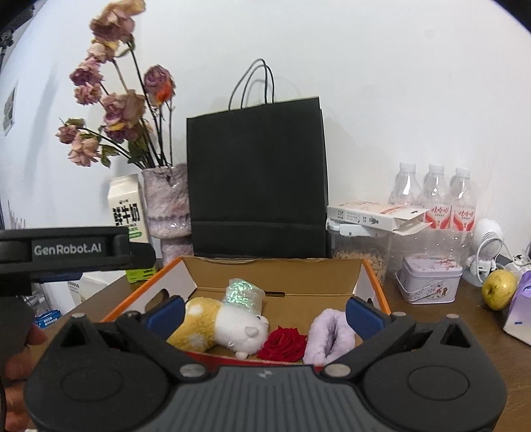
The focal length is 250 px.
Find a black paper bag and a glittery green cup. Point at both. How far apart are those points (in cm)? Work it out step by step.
Black paper bag: at (257, 176), depth ≈ 40.2 cm
Glittery green cup: at (244, 296), depth ≈ 33.8 cm
Difference across the image ≈ 18.4 cm
Depth difference = 40.2 - 33.8 = 6.4 cm
Distance = √(difference across the image² + depth difference²) = √(18.4² + 6.4²) = 19.5 cm
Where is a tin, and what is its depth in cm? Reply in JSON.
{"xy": [428, 279], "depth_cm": 33.9}
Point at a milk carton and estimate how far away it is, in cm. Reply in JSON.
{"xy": [128, 208], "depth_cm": 46.3}
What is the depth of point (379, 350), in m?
0.06
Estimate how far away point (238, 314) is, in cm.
30.4
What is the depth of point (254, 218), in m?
0.43
